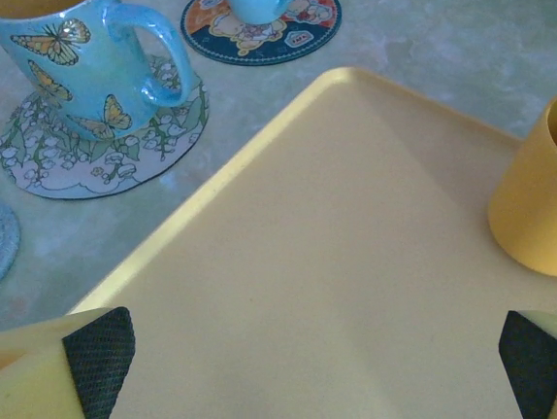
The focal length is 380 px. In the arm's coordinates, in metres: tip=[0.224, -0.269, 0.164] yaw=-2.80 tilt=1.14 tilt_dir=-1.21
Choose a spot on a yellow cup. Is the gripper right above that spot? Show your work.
Yellow cup: pixel (555, 204)
Going straight down, the gripper lands at: (321, 393)
Offset right in the image ≈ 0.126 m
Offset up in the image ≈ 0.082 m
Image right, in the arm's axes = (cos(yaw), sin(yaw)) = (cos(-2.80), sin(-2.80)) = (-0.942, -0.335)
Image up, in the arm's axes = (-sin(yaw), cos(yaw)) = (0.335, -0.942)
Move = offset right · image right + offset up · image up = 0.126 · (-0.942, -0.335) + 0.082 · (0.335, -0.942) = (-0.091, -0.119) m
Target = tip + move = (0.224, -0.269) + (-0.091, -0.119) = (0.133, -0.388) m
Length of the move = √((-0.091)² + (-0.119)²) = 0.150 m
Lined up (within 0.02 m)? 0.150 ≥ 0.02, so no
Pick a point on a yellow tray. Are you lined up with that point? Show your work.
Yellow tray: pixel (333, 280)
Going straight down, the gripper lands at: (321, 393)
Offset right in the image ≈ 0.008 m
Offset up in the image ≈ 0.067 m
Image right, in the arm's axes = (cos(yaw), sin(yaw)) = (cos(-2.80), sin(-2.80)) = (-0.942, -0.335)
Image up, in the arm's axes = (-sin(yaw), cos(yaw)) = (0.335, -0.942)
Move = offset right · image right + offset up · image up = 0.008 · (-0.942, -0.335) + 0.067 · (0.335, -0.942) = (0.015, -0.066) m
Target = tip + move = (0.224, -0.269) + (0.015, -0.066) = (0.239, -0.335) m
Length of the move = √(0.015² + (-0.066)²) = 0.068 m
Lined up (within 0.02 m)? 0.068 ≥ 0.02, so no
